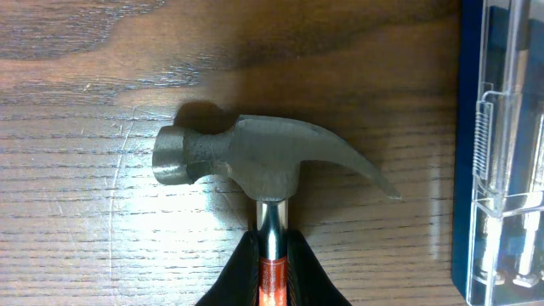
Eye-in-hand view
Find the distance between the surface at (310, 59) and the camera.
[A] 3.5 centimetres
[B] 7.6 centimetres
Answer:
[B]
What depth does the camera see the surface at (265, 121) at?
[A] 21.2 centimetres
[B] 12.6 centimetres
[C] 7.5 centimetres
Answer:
[C]
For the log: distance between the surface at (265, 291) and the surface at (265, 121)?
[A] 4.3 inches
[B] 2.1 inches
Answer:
[B]
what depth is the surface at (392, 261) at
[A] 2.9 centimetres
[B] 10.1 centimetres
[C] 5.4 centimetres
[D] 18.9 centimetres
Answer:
[B]
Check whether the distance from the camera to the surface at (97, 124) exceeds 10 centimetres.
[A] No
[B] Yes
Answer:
[A]
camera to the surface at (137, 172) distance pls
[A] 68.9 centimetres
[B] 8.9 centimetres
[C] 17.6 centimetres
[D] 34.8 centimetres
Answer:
[B]
